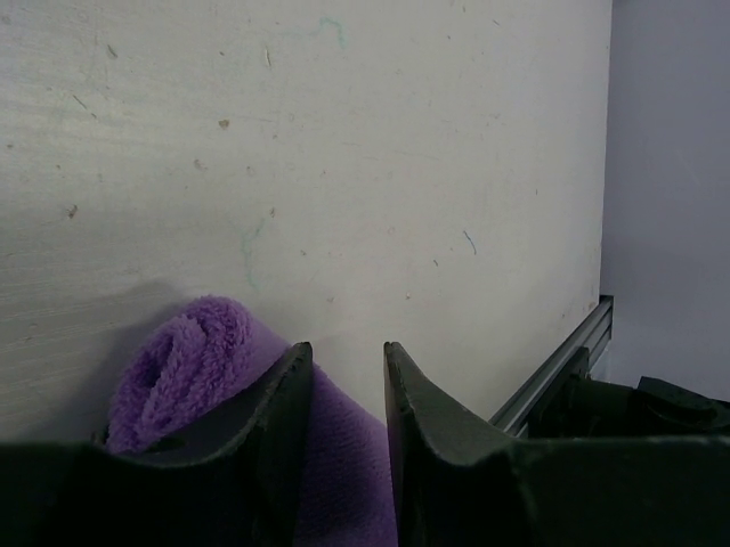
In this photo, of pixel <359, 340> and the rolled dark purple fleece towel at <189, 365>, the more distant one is pixel <359, 340>.
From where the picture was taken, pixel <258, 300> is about 150 millimeters away.
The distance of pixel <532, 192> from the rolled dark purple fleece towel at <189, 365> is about 330 millimeters.
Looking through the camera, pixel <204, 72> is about 128 millimeters away.
